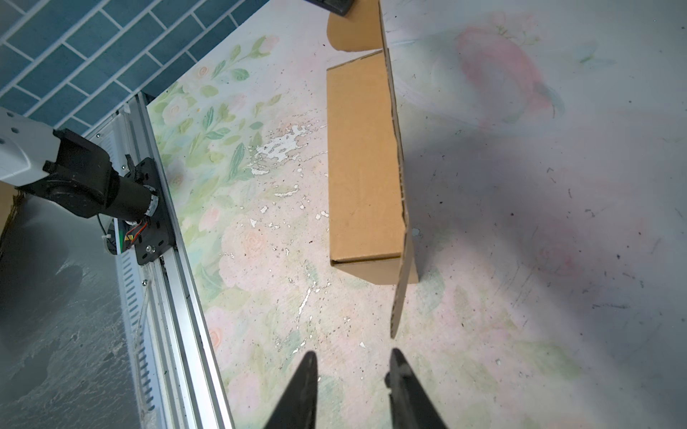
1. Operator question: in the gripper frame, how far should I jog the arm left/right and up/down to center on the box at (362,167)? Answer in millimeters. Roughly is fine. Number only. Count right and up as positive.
9, 47
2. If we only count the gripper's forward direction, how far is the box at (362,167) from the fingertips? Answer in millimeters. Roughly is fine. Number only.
95
